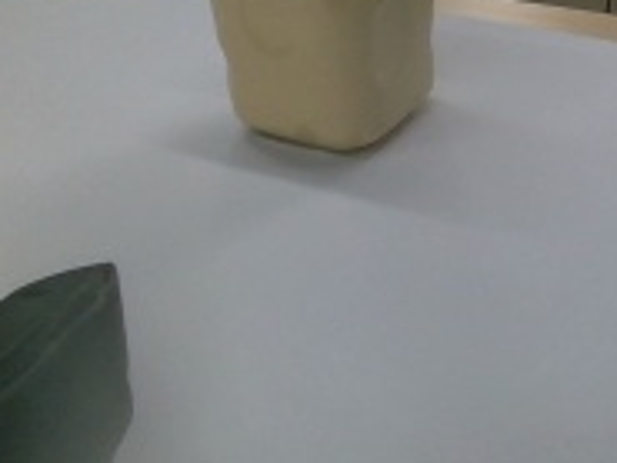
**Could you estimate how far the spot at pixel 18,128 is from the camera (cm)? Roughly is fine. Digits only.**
40

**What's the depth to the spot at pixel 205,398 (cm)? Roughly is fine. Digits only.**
22

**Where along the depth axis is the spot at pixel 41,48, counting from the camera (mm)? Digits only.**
494

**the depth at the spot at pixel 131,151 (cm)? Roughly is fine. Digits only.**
36

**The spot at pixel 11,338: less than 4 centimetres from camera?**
no

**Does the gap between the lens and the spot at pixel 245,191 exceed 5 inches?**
yes

